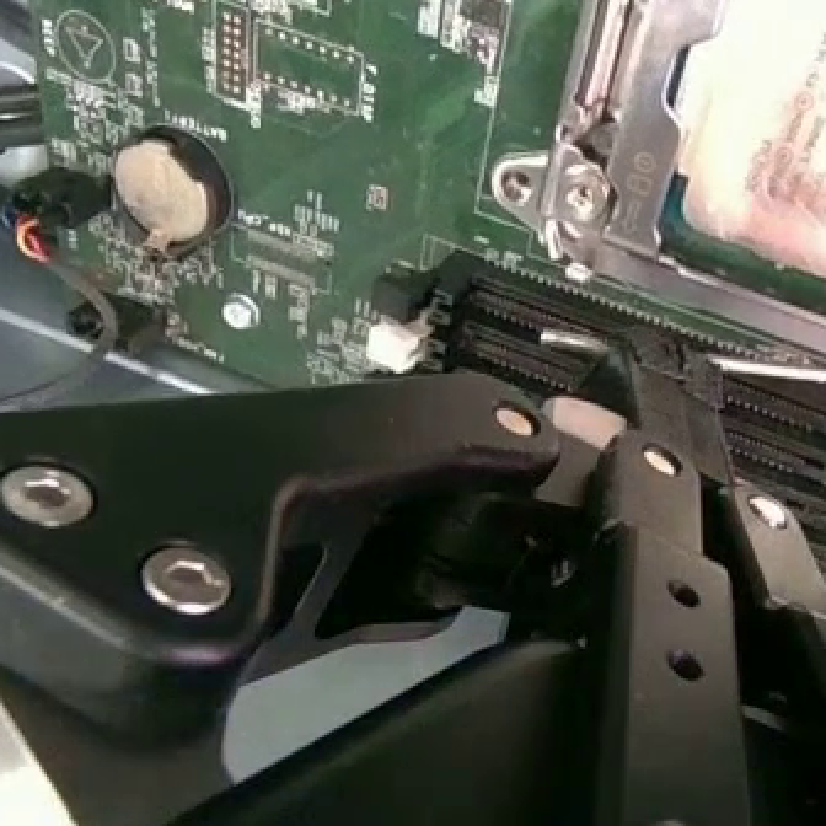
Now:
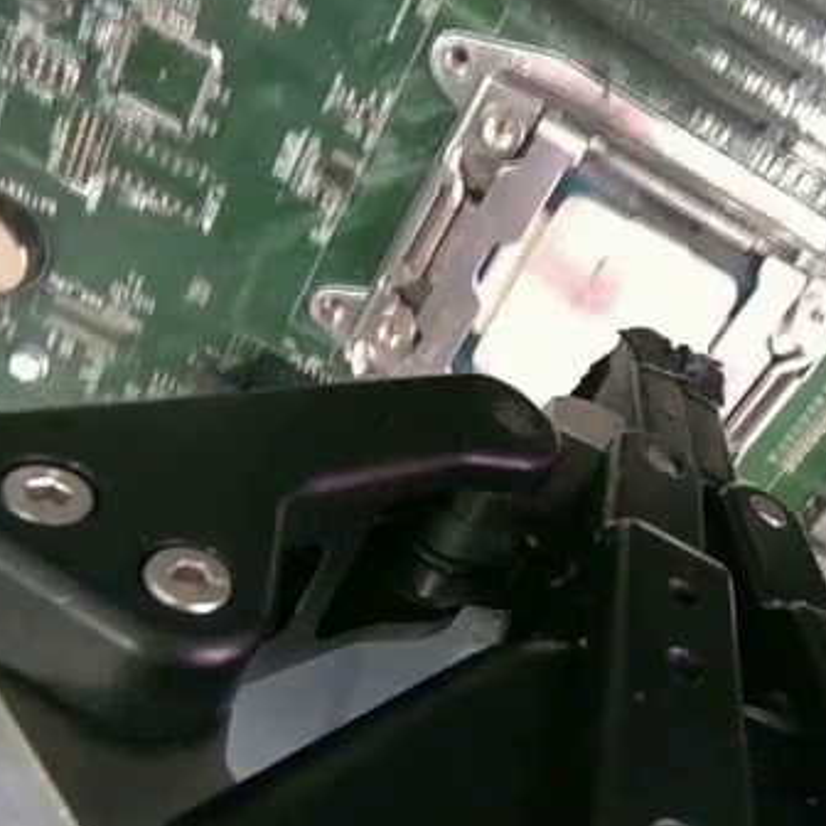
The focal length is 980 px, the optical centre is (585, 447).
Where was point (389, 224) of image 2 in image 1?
[559, 60]
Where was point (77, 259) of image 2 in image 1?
[258, 186]
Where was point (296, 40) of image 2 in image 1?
out of view
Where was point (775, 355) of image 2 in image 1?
out of view
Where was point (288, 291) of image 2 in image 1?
[467, 174]
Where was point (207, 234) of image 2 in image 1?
[370, 126]
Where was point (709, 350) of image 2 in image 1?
out of view
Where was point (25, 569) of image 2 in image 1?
on the gripper
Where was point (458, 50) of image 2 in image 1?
out of view
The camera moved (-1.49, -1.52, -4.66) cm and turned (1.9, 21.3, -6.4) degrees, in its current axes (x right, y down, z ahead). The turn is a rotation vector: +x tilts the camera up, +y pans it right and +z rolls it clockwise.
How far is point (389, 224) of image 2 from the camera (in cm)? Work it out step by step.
Same point in image 1: (559, 60)
Lens distortion: small
With the camera's turn undone = (559, 60) rotated by (-1.9, -21.3, 6.4) degrees = (223, 48)
Disparity in y = 48 − 224 = -176 px
Pixels from centre = 48 − 447 = -399 px
Depth = (focal length × move down − pixels from centre × move ahead) ÷ disparity = (980 × (-1.52) − (-399) × (-4.66)) ÷ (-176) = (-1489.6 − 1859.34) ÷ (-176) = -3348.94 ÷ (-176) = 19.0 cm
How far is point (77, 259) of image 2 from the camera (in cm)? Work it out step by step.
Same point in image 1: (258, 186)
Lens distortion: small
With the camera's turn undone = (258, 186) rotated by (-1.9, -21.3, 6.4) degrees = (-182, 101)
Disparity in x = -182 − 77 = -259 px
Pixels from centre = -182 − 585 = -767 px
Depth = (focal length × move right − pixels from centre × move ahead) ÷ disparity = (980 × (-1.49) − (-767) × (-4.66)) ÷ (-259) = (-1460.2 − 3574.22) ÷ (-259) = -5034.42 ÷ (-259) = 19.4 cm
